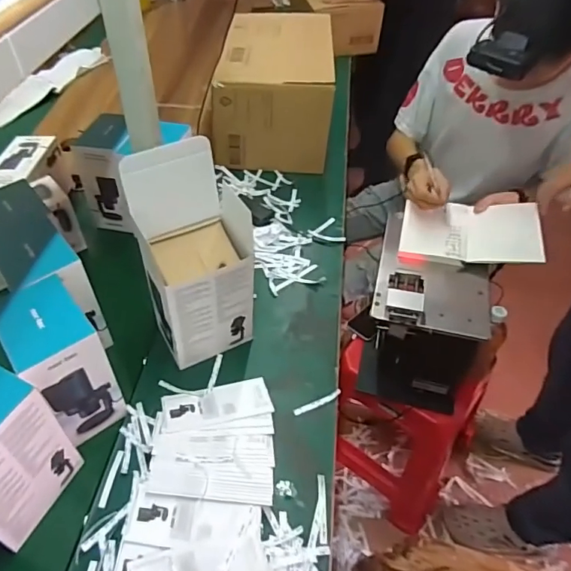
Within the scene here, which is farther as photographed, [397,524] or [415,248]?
[397,524]

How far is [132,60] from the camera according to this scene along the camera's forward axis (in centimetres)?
58.0

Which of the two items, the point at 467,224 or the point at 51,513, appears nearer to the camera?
the point at 51,513

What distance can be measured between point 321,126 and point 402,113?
0.868 ft

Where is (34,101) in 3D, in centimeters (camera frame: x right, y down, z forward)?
(-93.4, -68.8, 160.9)

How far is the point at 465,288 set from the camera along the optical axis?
3.312ft

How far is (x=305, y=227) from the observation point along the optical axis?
1.139 meters

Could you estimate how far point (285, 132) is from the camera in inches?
48.11

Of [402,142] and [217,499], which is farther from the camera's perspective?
[402,142]

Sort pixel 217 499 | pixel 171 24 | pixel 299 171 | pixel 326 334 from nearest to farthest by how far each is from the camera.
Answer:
pixel 217 499 < pixel 326 334 < pixel 299 171 < pixel 171 24

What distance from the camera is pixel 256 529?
650 mm

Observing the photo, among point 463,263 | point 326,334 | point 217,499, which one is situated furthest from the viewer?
point 463,263

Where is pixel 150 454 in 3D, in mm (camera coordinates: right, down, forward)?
(-213, 262, 712)

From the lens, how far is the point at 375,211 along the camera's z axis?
150.3 cm

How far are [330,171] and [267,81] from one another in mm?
292

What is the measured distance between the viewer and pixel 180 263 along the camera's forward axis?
0.713 m

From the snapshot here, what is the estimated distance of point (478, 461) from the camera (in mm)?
1607

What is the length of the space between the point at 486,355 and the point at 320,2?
1.392 meters

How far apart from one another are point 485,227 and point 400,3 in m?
1.498

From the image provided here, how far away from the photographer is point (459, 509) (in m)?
1.425

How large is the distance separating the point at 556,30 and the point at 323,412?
75.3cm

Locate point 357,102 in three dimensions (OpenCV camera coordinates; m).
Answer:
(0.360, -0.963, 2.525)

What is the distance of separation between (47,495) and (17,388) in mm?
214
